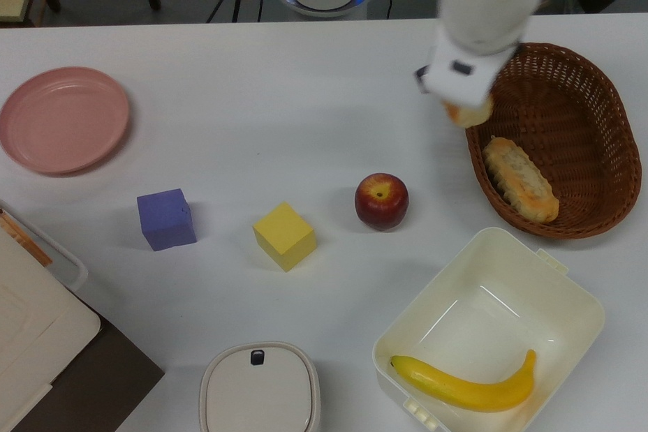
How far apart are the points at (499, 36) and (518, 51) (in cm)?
17.6
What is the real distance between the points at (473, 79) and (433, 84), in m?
0.038
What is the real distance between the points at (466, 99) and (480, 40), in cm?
5.9
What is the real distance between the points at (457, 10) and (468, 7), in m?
0.020
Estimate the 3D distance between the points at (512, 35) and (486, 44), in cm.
2.4
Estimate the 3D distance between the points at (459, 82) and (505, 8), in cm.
11.2
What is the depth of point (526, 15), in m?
0.530
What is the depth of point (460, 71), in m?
0.606
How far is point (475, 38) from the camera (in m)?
0.572
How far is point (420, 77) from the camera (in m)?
0.729
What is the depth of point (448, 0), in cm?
54.4
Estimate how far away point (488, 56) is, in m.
0.599
